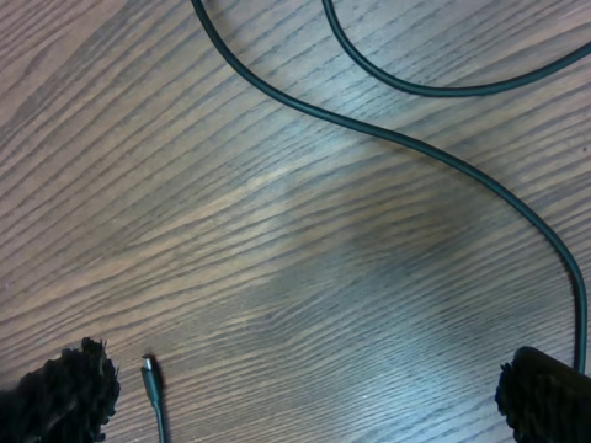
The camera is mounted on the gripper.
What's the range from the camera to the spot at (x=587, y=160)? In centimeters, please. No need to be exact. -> The spot at (x=587, y=160) sits about 18 cm away.
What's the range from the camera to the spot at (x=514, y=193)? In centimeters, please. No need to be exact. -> The spot at (x=514, y=193) sits about 19 cm away.
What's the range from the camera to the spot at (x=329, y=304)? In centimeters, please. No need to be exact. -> The spot at (x=329, y=304) sits about 23 cm away.
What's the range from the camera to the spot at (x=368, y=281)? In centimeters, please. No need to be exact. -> The spot at (x=368, y=281) sits about 22 cm away.
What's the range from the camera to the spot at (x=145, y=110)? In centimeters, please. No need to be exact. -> The spot at (x=145, y=110) sits about 23 cm away.
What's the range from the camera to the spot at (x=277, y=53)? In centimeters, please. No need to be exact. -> The spot at (x=277, y=53) sits about 21 cm away.
